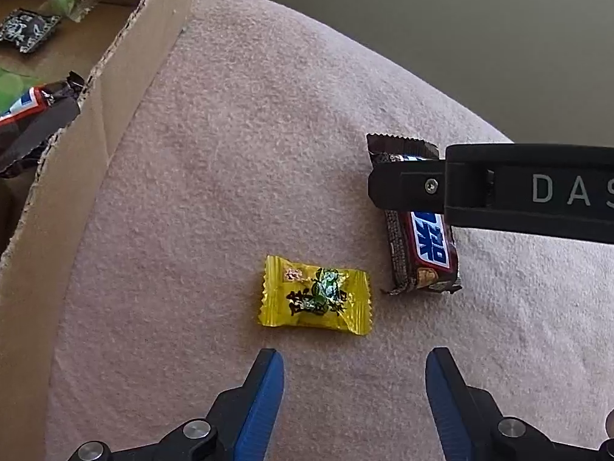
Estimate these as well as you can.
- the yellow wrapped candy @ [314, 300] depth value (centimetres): 14
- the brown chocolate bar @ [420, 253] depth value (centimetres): 15
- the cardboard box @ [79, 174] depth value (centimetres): 9
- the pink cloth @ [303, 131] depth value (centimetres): 17
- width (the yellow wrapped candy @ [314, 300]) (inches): 1
